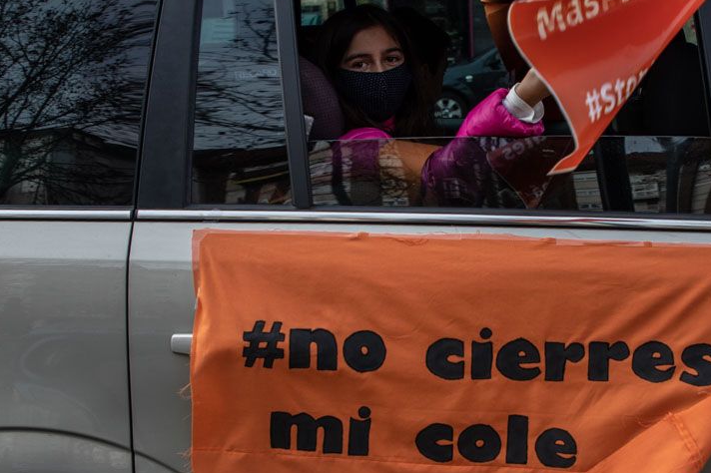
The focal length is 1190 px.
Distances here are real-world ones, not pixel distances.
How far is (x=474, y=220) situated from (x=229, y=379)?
526mm

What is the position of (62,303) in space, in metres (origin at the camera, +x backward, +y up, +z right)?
(-2.18, -0.12, -0.52)

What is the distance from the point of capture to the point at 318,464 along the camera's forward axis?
2.15 m

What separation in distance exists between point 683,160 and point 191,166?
924 millimetres

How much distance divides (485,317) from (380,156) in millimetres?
413

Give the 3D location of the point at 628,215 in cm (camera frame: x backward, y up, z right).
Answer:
(-219, 4, 51)

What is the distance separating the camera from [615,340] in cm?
207

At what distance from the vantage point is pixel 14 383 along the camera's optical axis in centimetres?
220

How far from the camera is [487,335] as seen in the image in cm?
209

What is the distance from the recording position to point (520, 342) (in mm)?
2087

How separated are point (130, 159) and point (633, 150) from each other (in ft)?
3.11

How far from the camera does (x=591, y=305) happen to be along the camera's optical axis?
81.8 inches

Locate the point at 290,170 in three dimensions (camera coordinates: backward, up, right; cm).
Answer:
(-227, 12, -12)

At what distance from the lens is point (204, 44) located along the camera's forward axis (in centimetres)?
230

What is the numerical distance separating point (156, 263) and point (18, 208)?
1.02 ft

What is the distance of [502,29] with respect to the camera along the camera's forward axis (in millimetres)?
3069

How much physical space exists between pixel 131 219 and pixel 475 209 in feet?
2.07

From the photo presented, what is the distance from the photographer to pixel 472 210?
2208 mm
